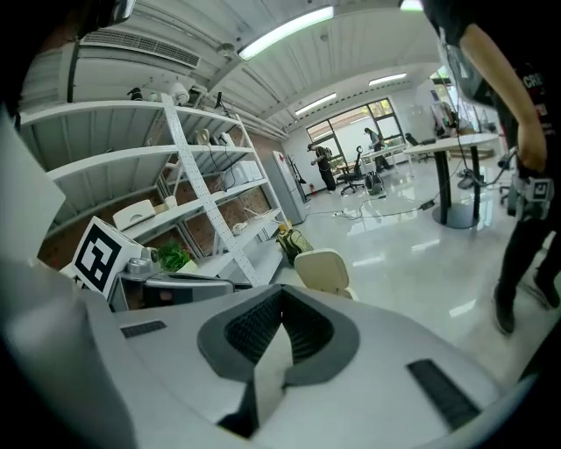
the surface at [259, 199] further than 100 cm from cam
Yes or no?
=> Yes.
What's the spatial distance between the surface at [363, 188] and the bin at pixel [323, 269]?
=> 321 cm.
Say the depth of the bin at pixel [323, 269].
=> 47 cm.
